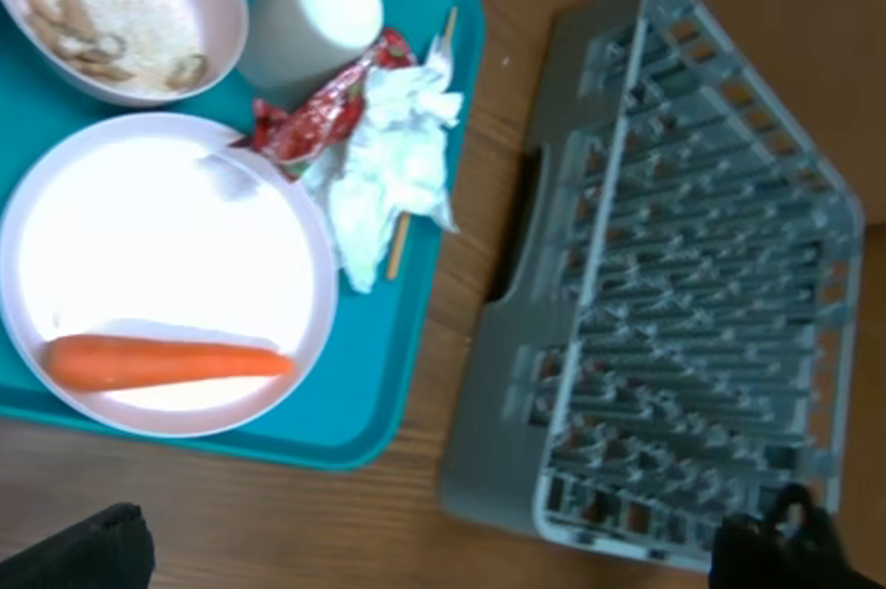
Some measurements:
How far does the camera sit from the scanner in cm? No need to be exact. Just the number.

can't see any scanner

In order to align with the carrot at pixel (170, 362), should the arm translate left or right?

left

